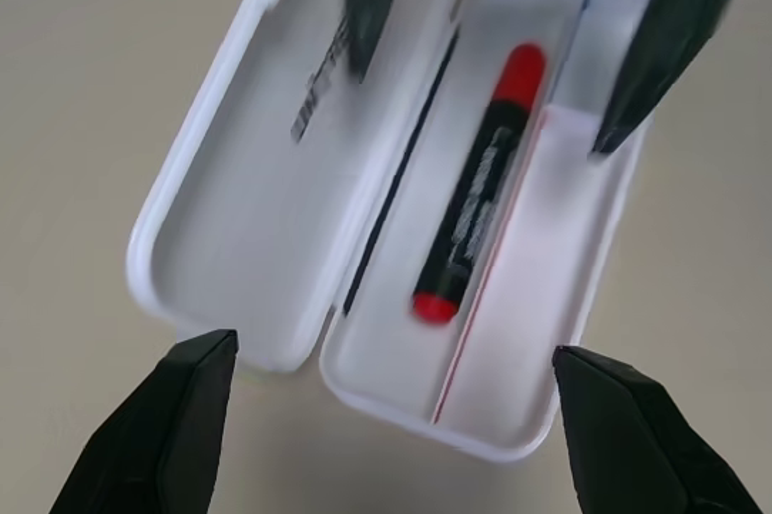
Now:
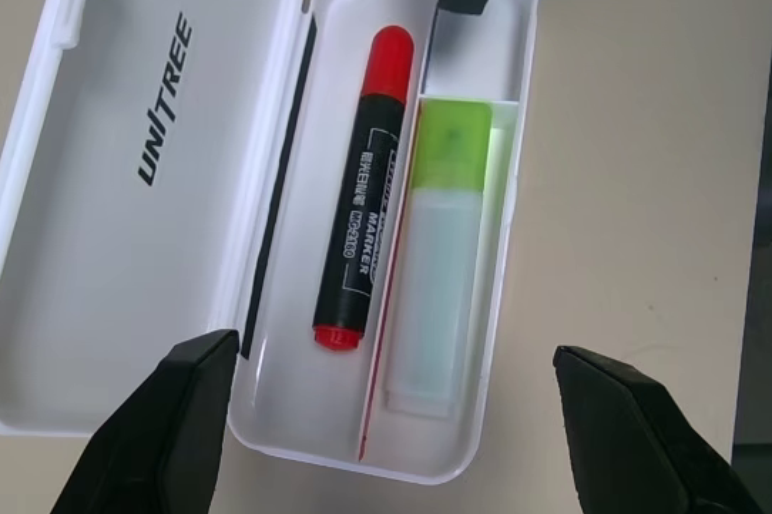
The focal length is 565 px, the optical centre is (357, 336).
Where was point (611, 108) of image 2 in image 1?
[730, 139]
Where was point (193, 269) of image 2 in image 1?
[318, 223]
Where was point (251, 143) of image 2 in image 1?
[385, 125]
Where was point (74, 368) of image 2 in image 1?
[215, 279]
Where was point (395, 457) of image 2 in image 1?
[468, 426]
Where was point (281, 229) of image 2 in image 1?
[397, 206]
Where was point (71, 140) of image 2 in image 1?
[251, 87]
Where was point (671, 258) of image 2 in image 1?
[769, 286]
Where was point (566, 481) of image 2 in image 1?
hidden
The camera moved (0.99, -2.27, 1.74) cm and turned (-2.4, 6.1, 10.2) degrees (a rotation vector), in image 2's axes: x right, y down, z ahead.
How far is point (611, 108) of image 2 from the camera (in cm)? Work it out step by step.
In image 1: (730, 139)
Lens distortion: small
Corrected for the turn = (730, 139) rotated by (2.4, -6.1, -10.2) degrees = (615, 69)
Parallax in y = 69 - 108 = -39 px
Pixels from centre = 69 - 336 = -267 px
Depth = (focal length * move down - pixels from centre * move ahead) / parallax = (565 * (-2.27) - (-267) * 1.74) / (-39) = (-1282.55 - (-464.58)) / (-39) = -817.97 / (-39) = 21.0 cm
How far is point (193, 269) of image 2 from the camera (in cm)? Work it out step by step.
In image 1: (318, 223)
Lens distortion: small
Corrected for the turn = (318, 223) rotated by (2.4, -6.1, -10.2) degrees = (234, 211)
Parallax in y = 211 - 269 = -58 px
Pixels from centre = 211 - 336 = -125 px
Depth = (focal length * move down - pixels from centre * move ahead) / parallax = (565 * (-2.27) - (-125) * 1.74) / (-58) = (-1282.55 - (-217.5)) / (-58) = -1065.05 / (-58) = 18.4 cm
